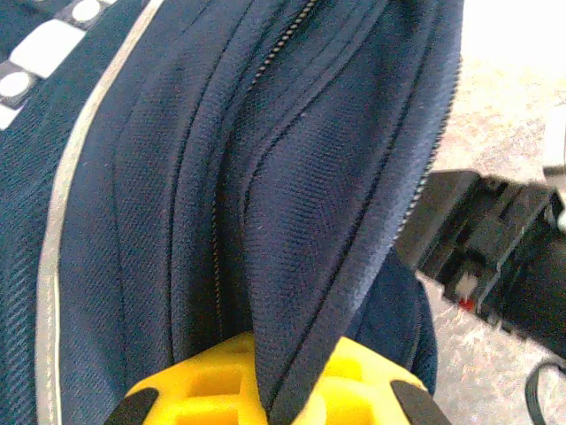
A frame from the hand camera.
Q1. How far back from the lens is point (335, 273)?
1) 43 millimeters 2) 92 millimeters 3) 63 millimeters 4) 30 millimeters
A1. 3

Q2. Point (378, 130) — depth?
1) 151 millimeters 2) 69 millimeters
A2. 2

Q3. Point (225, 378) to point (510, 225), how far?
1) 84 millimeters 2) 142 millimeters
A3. 2

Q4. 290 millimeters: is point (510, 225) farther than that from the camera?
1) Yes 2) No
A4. 2

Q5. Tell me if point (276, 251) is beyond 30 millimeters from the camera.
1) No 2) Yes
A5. 2

